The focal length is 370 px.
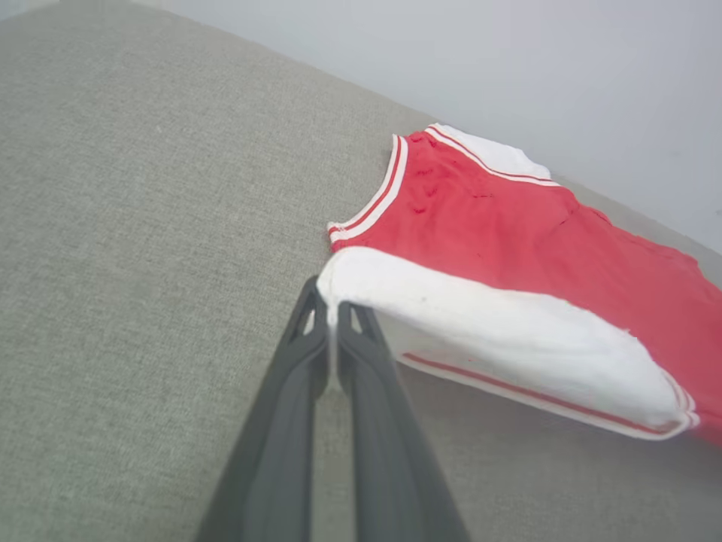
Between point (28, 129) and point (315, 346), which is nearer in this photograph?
point (315, 346)

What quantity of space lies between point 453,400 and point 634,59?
25.25 inches

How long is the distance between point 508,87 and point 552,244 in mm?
382

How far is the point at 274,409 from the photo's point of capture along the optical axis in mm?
65

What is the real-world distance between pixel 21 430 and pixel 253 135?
0.776 feet

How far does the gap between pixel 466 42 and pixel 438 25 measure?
0.052 metres

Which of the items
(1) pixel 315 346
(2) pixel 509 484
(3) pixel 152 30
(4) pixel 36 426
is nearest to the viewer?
(1) pixel 315 346

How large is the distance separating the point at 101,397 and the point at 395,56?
0.613m

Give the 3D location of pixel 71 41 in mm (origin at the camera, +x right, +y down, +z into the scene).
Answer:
(-256, -202, 299)

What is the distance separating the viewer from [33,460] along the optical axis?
0.450 ft

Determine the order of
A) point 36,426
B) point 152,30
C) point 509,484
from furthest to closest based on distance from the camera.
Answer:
point 152,30
point 509,484
point 36,426

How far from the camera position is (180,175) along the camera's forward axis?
9.41 inches

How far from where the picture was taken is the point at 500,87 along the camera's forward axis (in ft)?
1.994

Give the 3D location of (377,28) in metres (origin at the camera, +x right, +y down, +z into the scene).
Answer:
(0.026, -0.378, 0.559)

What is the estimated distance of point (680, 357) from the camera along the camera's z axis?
328 millimetres

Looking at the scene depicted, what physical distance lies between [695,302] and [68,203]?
1.817 ft

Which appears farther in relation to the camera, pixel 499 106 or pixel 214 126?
pixel 499 106

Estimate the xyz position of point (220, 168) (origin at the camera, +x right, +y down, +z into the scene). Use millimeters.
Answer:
(-99, -73, 255)

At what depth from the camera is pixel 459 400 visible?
226 mm

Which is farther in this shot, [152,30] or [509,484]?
[152,30]

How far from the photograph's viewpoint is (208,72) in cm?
33.6

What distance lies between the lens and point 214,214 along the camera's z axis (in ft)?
0.753

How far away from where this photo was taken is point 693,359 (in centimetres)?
33.4
